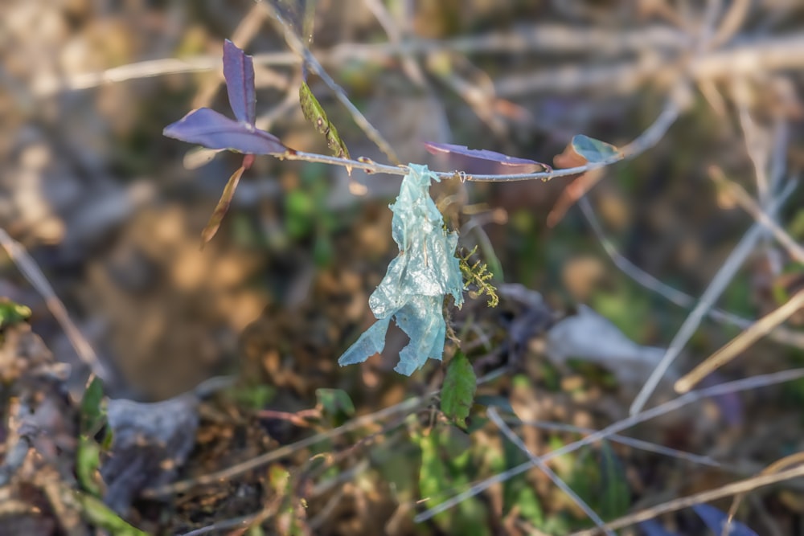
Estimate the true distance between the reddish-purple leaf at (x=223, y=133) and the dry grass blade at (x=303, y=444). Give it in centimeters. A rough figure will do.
16 centimeters or so.
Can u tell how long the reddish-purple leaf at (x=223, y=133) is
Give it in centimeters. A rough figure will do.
4 centimeters or so.
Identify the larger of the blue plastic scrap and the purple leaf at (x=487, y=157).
It'd be the blue plastic scrap.
